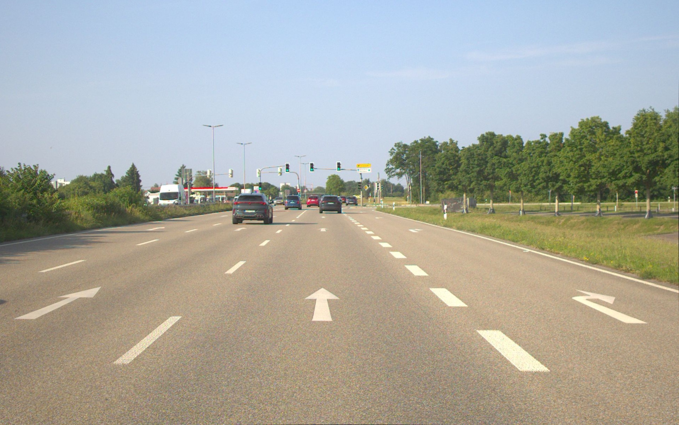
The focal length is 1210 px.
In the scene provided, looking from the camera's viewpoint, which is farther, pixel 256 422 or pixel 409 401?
pixel 409 401

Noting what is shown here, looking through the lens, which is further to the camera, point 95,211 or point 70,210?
point 95,211

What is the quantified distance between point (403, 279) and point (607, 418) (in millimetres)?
13065

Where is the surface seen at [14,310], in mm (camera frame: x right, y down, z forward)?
(-4128, 1292, 15498)

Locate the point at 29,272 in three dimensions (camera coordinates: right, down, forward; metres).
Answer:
(-5.72, 1.18, 22.53)

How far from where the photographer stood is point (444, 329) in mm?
13814

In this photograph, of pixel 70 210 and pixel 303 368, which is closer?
pixel 303 368

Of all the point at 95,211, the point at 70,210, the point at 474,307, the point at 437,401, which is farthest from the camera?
the point at 95,211

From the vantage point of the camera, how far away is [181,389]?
31.2 ft

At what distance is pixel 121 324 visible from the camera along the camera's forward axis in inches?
550

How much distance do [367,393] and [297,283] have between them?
36.3 ft

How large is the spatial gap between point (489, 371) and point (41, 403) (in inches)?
152

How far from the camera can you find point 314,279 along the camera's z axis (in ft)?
69.5

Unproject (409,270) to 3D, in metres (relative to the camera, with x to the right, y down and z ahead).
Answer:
(1.41, 1.21, 23.73)

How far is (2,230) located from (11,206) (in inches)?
144

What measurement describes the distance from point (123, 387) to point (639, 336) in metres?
6.12

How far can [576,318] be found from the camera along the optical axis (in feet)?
48.9

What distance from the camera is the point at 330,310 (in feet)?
51.6

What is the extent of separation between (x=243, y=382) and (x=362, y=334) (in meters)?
3.47

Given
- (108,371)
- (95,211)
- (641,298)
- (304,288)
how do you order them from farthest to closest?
1. (95,211)
2. (304,288)
3. (641,298)
4. (108,371)

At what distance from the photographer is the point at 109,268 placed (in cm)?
2383

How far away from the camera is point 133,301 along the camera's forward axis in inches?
662

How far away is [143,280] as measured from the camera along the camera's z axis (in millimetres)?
20708
